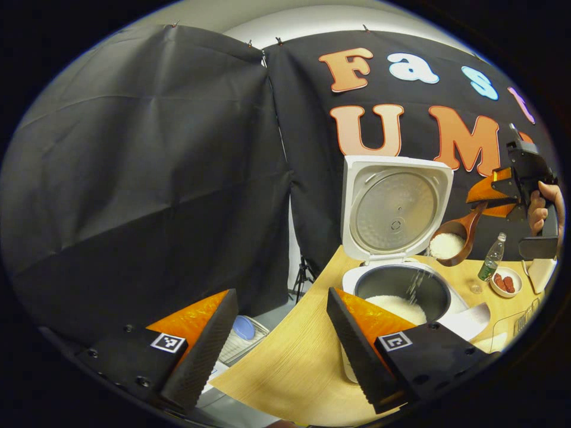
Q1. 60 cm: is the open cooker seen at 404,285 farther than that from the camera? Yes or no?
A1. no

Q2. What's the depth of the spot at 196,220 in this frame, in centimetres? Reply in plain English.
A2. It's about 56.2 cm away.

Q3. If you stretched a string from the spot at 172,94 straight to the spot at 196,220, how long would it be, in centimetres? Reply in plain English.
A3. Roughly 49.9 cm.

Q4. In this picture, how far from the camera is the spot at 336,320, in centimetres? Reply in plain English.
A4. It's 11.3 cm away.

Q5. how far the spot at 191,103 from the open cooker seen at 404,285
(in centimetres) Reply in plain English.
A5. It comes to 87.4 cm.

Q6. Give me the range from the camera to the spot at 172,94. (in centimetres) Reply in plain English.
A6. Roughly 41.7 cm from the viewpoint.

